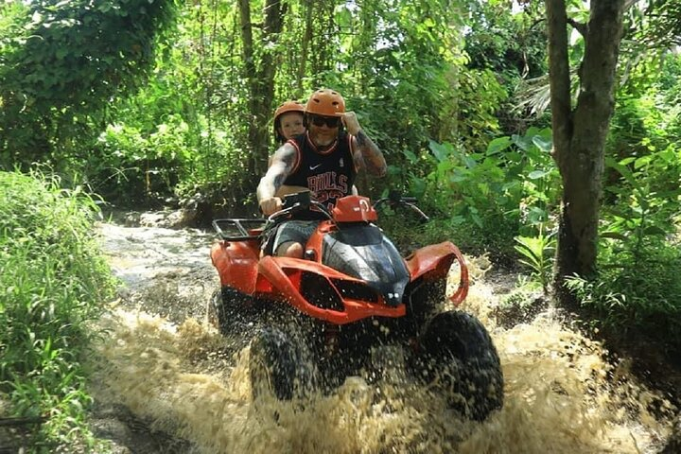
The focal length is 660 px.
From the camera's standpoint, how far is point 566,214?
14.9ft

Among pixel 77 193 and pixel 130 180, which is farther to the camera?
pixel 130 180

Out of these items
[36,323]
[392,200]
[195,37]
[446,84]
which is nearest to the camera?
[36,323]

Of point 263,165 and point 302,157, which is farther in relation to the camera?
point 263,165

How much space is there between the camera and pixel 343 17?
27.8 ft

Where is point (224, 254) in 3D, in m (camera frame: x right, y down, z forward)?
(-0.77, 0.19, 4.38)

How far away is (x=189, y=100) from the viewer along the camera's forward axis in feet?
35.2

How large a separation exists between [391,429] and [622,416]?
4.48ft

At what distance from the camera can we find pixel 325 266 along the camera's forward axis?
322 cm

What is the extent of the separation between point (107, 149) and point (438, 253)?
9.45 meters

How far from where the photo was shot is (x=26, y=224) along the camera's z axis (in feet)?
13.1

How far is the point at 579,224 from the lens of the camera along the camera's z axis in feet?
14.7

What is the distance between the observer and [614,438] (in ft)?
10.8

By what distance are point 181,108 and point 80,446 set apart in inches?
398

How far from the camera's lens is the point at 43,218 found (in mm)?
4047

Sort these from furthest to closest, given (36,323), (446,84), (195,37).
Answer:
(195,37) → (446,84) → (36,323)

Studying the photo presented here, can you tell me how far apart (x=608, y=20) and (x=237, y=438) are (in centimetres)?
338

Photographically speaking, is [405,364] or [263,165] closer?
[405,364]

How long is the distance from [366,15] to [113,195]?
5905 millimetres

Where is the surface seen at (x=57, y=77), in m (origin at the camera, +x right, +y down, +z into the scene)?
(-2.34, -1.24, 5.41)

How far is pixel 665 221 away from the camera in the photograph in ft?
15.0

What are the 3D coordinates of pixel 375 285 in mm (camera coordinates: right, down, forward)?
(160, 269, 3039)

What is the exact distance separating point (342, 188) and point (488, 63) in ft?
30.0
